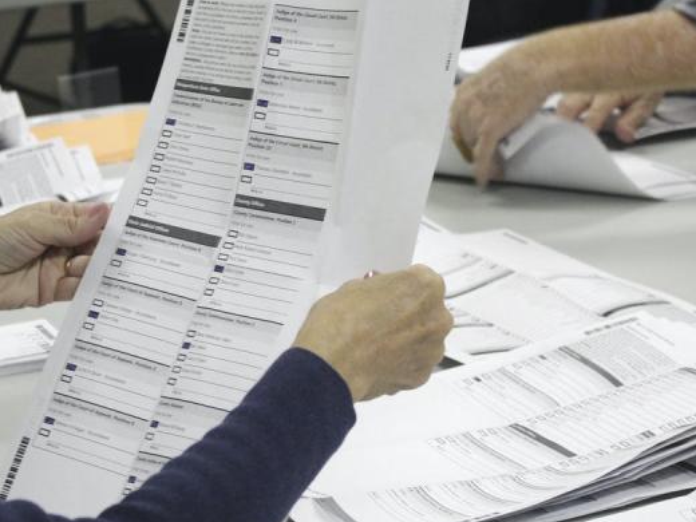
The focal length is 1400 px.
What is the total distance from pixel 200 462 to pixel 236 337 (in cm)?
19

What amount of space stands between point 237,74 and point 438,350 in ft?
0.87

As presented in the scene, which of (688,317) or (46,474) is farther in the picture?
(688,317)

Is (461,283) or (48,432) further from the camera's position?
(461,283)

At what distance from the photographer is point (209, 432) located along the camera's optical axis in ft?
2.75

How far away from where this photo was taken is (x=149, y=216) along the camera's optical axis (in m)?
1.06

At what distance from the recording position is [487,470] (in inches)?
42.9

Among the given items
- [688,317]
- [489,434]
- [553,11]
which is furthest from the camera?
[553,11]

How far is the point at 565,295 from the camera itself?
4.68 feet

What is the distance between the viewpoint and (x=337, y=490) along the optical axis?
107 cm

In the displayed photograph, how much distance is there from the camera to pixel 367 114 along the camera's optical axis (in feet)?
3.26

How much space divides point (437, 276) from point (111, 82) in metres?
1.34

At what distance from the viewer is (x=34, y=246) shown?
3.92 ft

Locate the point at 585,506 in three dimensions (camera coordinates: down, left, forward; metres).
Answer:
(0.18, -0.17, 1.04)

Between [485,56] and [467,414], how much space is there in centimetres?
106

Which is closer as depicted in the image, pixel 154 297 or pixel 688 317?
pixel 154 297

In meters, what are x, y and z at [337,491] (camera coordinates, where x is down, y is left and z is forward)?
(0.17, 0.01, 1.06)

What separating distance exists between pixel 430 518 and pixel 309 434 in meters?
0.22

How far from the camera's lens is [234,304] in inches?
39.4

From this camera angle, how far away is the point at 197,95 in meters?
1.08

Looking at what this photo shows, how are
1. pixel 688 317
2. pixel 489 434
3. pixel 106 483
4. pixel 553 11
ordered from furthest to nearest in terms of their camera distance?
1. pixel 553 11
2. pixel 688 317
3. pixel 489 434
4. pixel 106 483

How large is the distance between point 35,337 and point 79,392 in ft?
1.26

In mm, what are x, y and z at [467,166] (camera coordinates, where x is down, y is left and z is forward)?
(-122, -154, 1827)
